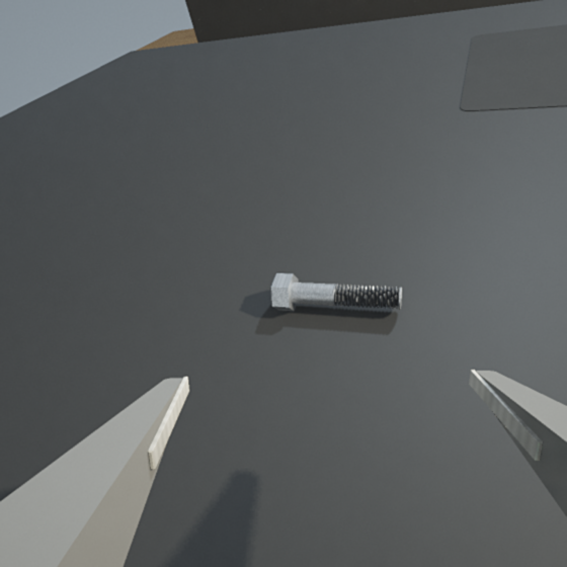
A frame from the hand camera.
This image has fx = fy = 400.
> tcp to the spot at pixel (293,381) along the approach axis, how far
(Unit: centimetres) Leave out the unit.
7.7
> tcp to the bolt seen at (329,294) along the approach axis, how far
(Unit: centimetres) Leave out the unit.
10.6
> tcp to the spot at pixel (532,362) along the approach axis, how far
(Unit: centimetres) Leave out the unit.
6.4
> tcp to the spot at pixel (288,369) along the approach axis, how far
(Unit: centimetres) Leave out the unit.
8.4
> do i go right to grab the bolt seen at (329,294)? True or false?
true
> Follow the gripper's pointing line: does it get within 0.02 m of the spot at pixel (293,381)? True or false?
false
